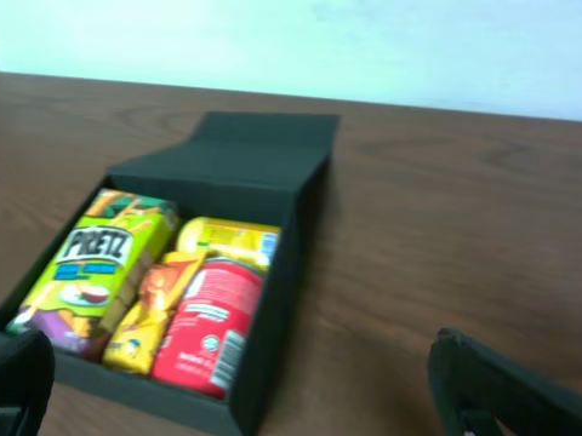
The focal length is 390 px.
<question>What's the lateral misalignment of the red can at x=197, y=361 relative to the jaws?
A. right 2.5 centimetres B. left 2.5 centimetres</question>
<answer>B. left 2.5 centimetres</answer>
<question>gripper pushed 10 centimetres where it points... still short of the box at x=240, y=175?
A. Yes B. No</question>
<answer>A. Yes</answer>
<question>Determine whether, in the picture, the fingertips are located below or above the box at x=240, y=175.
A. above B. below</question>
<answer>B. below</answer>
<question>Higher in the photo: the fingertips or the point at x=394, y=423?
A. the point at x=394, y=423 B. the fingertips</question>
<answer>B. the fingertips</answer>
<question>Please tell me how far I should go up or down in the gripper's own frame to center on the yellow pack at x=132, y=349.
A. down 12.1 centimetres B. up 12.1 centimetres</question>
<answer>A. down 12.1 centimetres</answer>
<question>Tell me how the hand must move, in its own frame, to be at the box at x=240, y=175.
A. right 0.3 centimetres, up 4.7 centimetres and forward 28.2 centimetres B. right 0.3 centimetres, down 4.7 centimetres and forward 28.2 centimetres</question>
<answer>B. right 0.3 centimetres, down 4.7 centimetres and forward 28.2 centimetres</answer>
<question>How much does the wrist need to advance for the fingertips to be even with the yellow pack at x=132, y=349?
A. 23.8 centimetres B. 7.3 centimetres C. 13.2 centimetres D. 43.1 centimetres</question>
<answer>C. 13.2 centimetres</answer>
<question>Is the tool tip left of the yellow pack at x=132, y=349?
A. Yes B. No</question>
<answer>B. No</answer>
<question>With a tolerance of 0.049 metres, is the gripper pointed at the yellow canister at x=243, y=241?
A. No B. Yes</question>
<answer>A. No</answer>
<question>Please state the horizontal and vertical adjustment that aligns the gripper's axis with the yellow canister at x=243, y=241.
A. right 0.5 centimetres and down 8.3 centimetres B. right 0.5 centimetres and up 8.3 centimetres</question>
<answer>A. right 0.5 centimetres and down 8.3 centimetres</answer>
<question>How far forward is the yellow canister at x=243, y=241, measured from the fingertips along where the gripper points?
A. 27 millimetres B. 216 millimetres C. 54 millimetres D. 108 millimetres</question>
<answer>B. 216 millimetres</answer>
